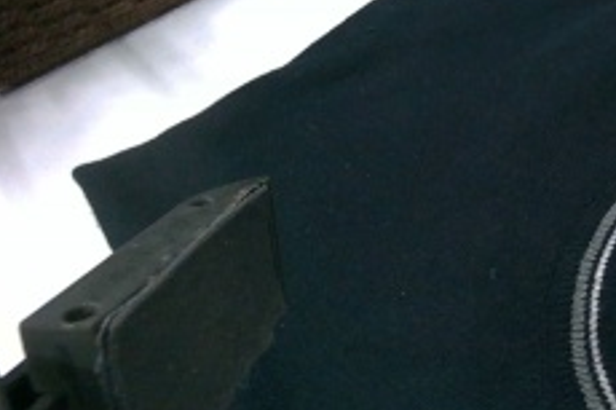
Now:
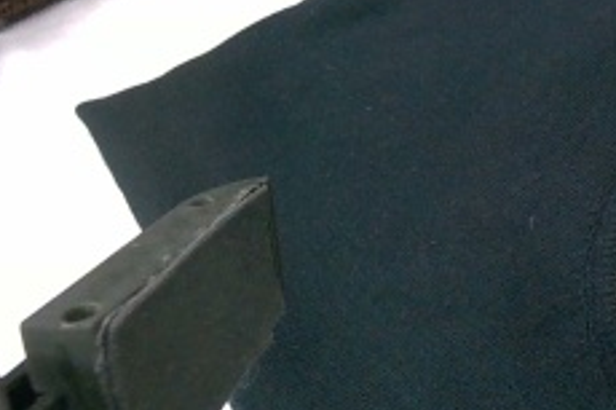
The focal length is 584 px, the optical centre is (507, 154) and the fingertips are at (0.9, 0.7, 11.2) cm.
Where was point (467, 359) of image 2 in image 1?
[430, 406]
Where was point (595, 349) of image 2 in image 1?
[548, 394]
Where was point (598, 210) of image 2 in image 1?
[554, 260]
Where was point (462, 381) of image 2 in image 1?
out of view
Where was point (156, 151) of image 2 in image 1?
[147, 211]
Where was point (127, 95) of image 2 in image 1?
[120, 157]
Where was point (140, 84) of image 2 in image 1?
[134, 146]
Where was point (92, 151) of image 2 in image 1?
[86, 213]
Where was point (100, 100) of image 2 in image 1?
[94, 163]
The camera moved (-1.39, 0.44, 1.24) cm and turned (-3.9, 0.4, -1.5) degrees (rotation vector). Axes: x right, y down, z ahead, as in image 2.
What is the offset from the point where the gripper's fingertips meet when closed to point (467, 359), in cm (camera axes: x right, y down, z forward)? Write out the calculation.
Same point in image 1: (430, 406)
Lens distortion: small
With the camera's turn undone = (430, 406) rotated by (3.9, -0.4, 1.5) degrees = (422, 358)
Shift in x = 422 - 467 = -45 px
Pixels from centre = 422 - 507 = -85 px
Depth = (focal length × move right - pixels from centre × move ahead) / shift = (584 × (-1.39) - (-85) × 1.24) / (-45) = (-811.76 - (-105.4)) / (-45) = -706.36 / (-45) = 15.7 cm
Right of the camera = (x - centre x) × depth / focal length = (467 - 507) × 15.7 / 584 = -1.1 cm
Down from the camera = (y - centre y) × depth / focal length = (359 - 154) × 15.7 / 584 = 5.5 cm
From the fingertips = (right, down, depth) - fingertips = (-1.1, 5.5, 15.7) - (0.9, 0.7, 11.2) = (-2.0, 4.8, 4.5) cm
Would closing now pinch that exact spot? no
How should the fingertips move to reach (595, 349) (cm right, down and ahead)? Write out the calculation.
Same point in image 1: (548, 394)
Lens distortion: small
With the camera's turn undone = (548, 394) rotated by (3.9, -0.4, 1.5) degrees = (537, 350)
Shift in x = 537 - 595 = -58 px
Pixels from centre = 537 - 507 = 30 px
Depth = (focal length × move right - pixels from centre × move ahead) / shift = (584 × (-1.39) - 30 × 1.24) / (-58) = (-811.76 - 37.2) / (-58) = -848.96 / (-58) = 14.6 cm
Right of the camera = (x - centre x) × depth / focal length = (595 - 507) × 14.6 / 584 = 2.2 cm
Down from the camera = (y - centre y) × depth / focal length = (349 - 154) × 14.6 / 584 = 4.9 cm
From the fingertips = (right, down, depth) - fingertips = (2.2, 4.9, 14.6) - (0.9, 0.7, 11.2) = (1.3, 4.2, 3.4) cm
Would closing now pinch that exact spot? no
